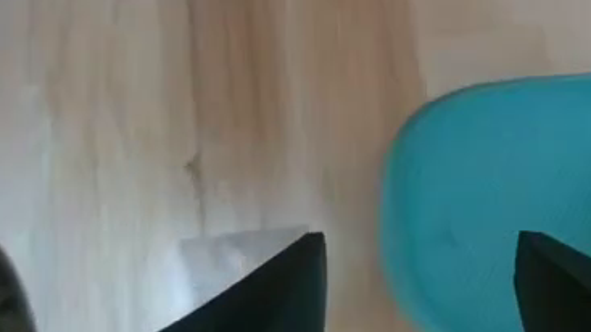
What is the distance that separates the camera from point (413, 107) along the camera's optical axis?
0.178 m

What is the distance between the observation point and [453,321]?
0.139 meters

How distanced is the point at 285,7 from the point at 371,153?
6.3 cm

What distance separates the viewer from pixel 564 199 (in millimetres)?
140

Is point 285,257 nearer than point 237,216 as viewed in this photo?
Yes

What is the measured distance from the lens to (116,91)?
192mm

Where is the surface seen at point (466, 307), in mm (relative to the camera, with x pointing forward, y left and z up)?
(139, -47, -39)

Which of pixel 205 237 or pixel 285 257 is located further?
pixel 205 237

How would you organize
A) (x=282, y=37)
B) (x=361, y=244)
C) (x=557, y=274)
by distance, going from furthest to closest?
(x=282, y=37) → (x=361, y=244) → (x=557, y=274)

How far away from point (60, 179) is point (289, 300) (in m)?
0.136

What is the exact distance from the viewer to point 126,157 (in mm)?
185

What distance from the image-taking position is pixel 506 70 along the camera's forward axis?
0.581ft

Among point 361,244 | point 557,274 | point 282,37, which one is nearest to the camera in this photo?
point 557,274

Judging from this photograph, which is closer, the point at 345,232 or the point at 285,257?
the point at 285,257

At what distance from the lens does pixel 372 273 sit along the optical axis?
0.545 feet

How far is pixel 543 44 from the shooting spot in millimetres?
178

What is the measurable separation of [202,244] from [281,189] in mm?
31

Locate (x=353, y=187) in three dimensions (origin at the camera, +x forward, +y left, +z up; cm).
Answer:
(17.3, -2.0, -0.7)

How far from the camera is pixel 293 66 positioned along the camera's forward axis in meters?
0.187

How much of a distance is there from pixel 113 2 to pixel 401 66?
0.352 feet

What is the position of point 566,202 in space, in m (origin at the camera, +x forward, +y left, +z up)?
(0.140, -0.078, -0.010)

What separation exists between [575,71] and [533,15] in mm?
26

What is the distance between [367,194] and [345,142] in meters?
0.019
